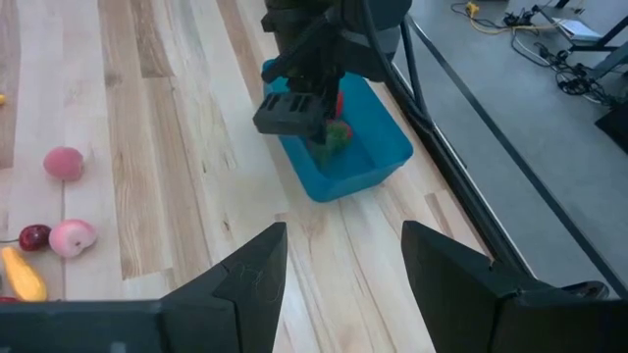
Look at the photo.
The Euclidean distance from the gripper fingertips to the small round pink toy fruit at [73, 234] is 28.2 cm.
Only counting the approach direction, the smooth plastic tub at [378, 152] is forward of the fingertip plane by 30.8 cm.
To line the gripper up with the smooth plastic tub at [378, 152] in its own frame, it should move 6.9 cm to the right and 6.0 cm down.
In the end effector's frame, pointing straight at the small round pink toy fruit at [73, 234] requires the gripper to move down.
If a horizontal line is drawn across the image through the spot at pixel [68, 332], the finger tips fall above it.
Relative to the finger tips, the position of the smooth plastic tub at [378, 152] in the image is higher.
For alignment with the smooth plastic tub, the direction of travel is right.
